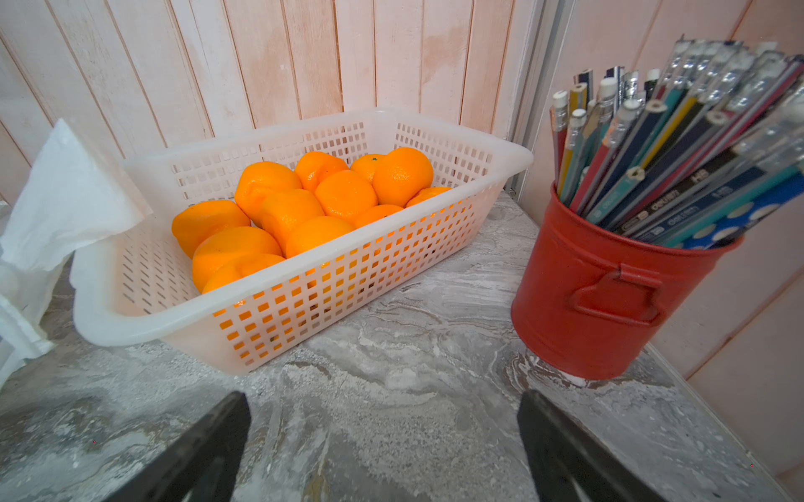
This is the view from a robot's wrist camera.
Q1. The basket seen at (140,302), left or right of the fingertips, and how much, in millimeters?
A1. Left: 143 millimeters.

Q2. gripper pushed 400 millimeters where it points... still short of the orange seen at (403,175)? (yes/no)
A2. No.

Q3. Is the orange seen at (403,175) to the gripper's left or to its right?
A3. Right.

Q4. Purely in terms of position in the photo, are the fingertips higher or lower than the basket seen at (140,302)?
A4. Lower.

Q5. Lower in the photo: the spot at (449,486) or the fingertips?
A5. The spot at (449,486).

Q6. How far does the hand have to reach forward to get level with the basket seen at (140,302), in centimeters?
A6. About 6.8 centimeters.

